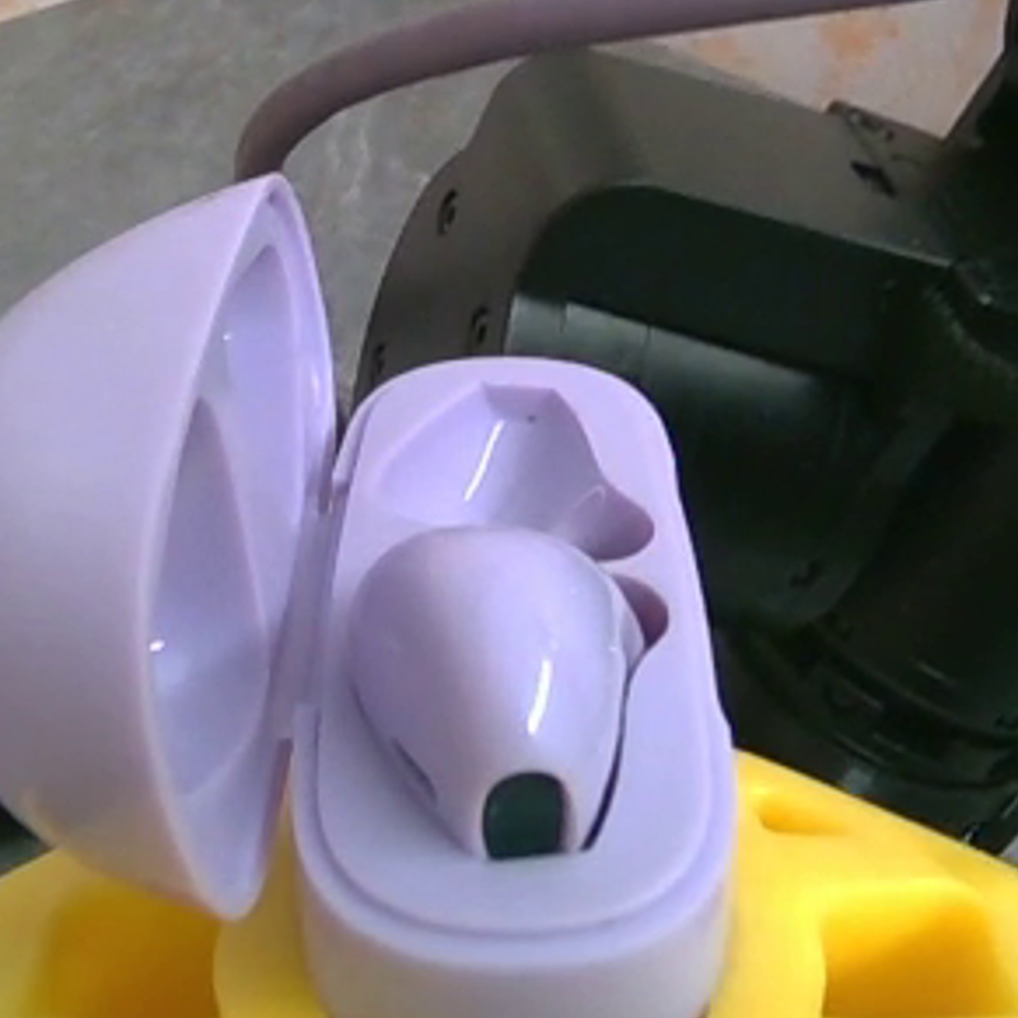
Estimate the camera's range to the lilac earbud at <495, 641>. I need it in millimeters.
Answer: About 57 mm from the camera.
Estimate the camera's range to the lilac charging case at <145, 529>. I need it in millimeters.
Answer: About 53 mm from the camera.
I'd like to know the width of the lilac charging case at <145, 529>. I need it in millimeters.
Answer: roughly 43 mm
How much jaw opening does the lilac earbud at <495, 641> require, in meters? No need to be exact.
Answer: I'd say 0.01 m.
